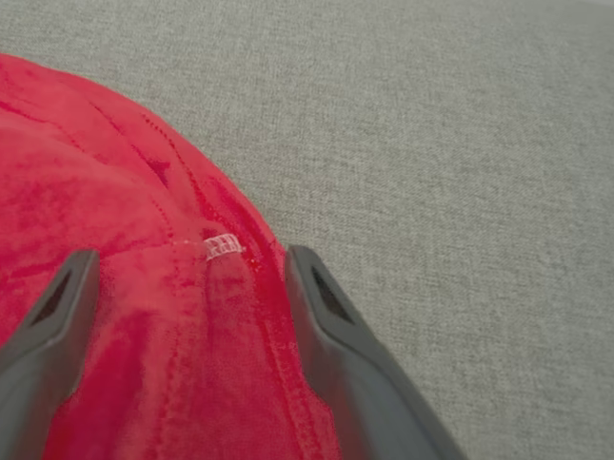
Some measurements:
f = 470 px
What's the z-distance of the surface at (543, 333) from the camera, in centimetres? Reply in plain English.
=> The distance between the lens and the surface at (543, 333) is 15.3 centimetres.
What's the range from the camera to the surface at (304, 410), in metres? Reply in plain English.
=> Seen from the camera, the surface at (304, 410) lies at a depth of 0.113 metres.
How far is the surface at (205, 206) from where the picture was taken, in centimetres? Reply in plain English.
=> The surface at (205, 206) sits 13.9 centimetres from the camera.
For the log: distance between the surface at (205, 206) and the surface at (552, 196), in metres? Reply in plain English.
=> The actual distance between the surface at (205, 206) and the surface at (552, 196) is close to 0.125 metres.
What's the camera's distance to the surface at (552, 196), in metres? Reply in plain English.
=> The distance between the lens and the surface at (552, 196) is 0.186 metres.
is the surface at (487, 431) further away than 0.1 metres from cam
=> Yes
